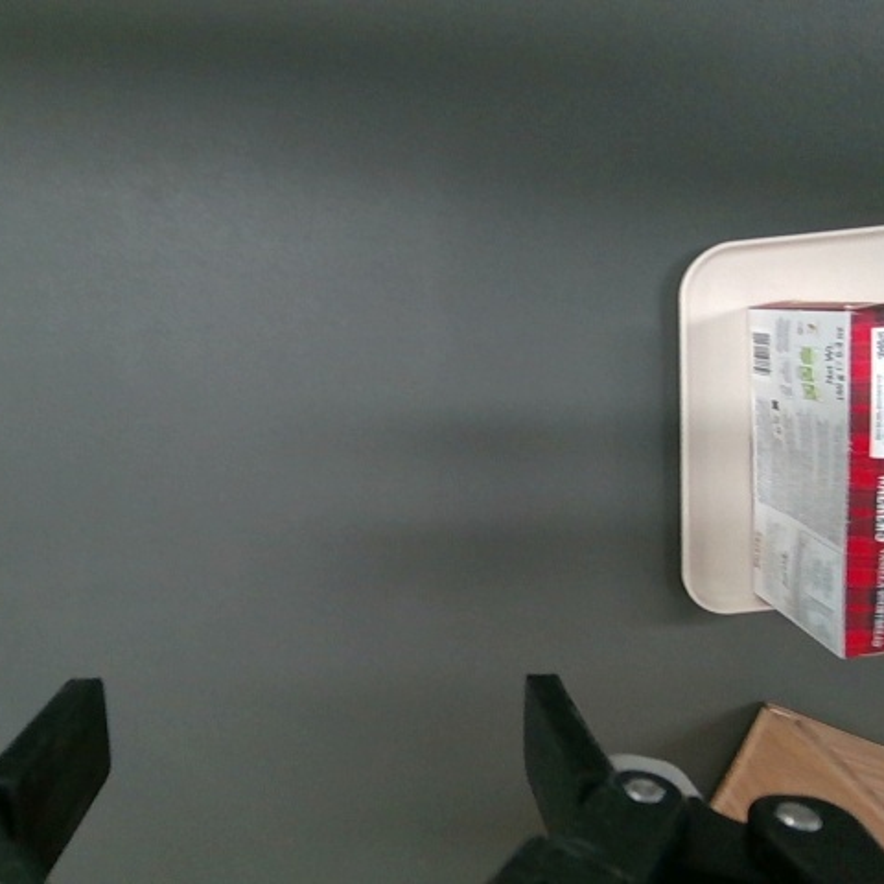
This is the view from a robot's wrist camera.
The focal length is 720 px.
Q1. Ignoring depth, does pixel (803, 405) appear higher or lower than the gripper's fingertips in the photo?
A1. higher

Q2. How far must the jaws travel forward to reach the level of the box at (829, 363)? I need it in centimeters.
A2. 26.2cm

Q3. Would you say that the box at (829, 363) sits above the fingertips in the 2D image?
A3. yes

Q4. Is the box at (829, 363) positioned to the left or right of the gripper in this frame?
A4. right

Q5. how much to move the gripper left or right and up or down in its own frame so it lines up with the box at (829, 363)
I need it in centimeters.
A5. 28.6cm right, 6.1cm up

